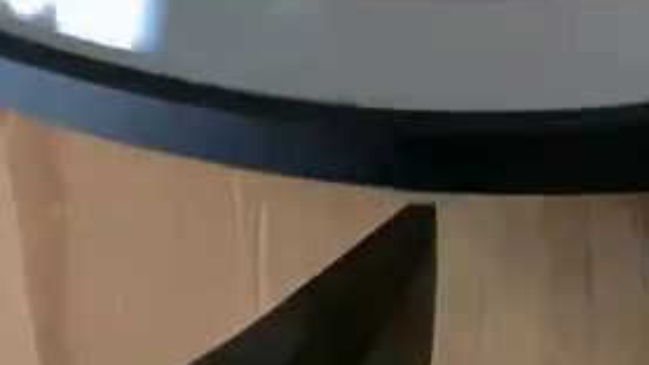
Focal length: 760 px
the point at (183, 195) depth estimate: 12.8 centimetres
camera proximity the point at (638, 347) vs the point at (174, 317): the point at (638, 347)
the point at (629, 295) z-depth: 11.3 centimetres
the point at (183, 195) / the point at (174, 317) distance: 2.2 centimetres
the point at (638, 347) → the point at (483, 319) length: 2.5 centimetres
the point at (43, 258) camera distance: 14.1 centimetres
